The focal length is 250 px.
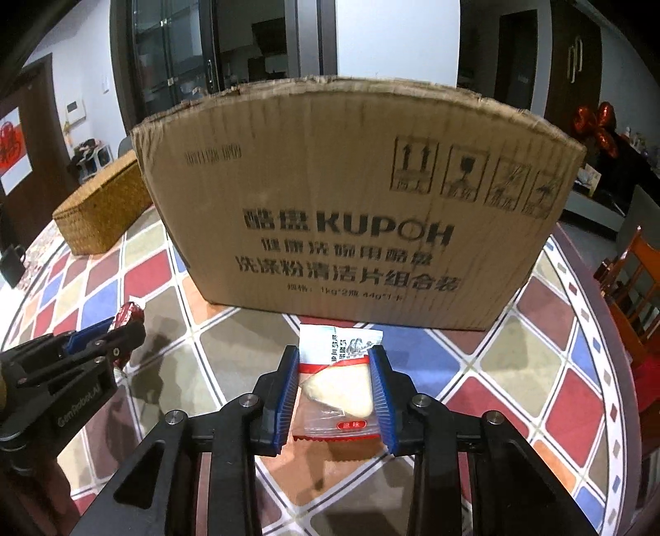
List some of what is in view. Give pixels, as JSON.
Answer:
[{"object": "clear packet", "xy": [338, 388]}]

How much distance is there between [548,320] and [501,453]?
19.7cm

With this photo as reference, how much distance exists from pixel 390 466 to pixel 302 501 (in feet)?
0.175

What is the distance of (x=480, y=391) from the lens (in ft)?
0.458

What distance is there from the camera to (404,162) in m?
0.087

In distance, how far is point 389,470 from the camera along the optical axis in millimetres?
113

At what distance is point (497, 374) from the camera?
146 millimetres

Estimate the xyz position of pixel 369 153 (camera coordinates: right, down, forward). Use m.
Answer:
(0.014, -0.049, 0.087)

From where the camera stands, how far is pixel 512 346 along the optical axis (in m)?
0.160

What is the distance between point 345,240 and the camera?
0.122 meters

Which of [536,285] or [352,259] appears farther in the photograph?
[536,285]

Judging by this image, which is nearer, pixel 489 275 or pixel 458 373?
pixel 489 275

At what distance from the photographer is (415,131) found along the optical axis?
0.250 feet

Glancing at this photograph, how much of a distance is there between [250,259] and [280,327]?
0.060 m

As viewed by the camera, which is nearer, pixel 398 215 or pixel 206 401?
pixel 398 215

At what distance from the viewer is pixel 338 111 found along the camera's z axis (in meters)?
0.076

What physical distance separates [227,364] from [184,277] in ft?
0.372

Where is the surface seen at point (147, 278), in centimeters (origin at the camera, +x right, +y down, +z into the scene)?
(-20.3, -0.6, 22.2)
